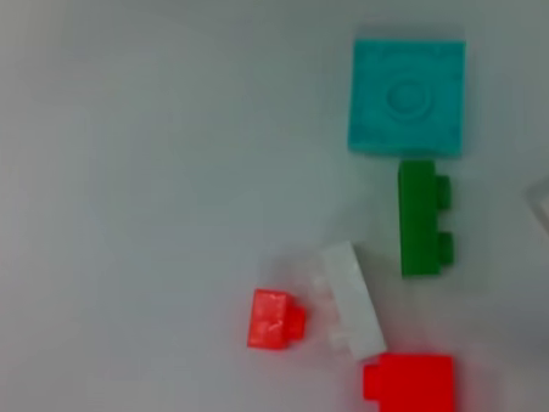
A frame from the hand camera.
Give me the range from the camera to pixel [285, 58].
approximately 22.4 cm
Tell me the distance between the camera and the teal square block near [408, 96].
approximately 20.8 cm
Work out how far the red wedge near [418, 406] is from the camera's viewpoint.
approximately 19.0 cm
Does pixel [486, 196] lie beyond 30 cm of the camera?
no
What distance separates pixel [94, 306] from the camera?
approximately 21.9 cm
